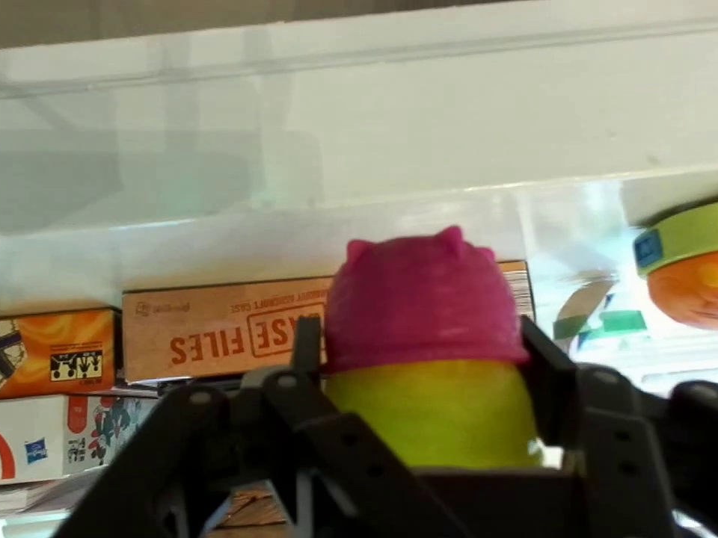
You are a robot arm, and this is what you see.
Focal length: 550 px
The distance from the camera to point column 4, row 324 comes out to 13.4 inches.
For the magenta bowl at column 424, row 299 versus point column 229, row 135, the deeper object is point column 229, row 135.
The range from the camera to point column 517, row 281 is 13.9 inches.
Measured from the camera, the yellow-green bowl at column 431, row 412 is 5.1 inches away.
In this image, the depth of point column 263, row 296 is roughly 12.9 inches.
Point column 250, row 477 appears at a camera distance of 4.6 inches.
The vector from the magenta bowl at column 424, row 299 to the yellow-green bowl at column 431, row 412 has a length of 1.1 inches.
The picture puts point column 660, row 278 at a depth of 11.6 inches.
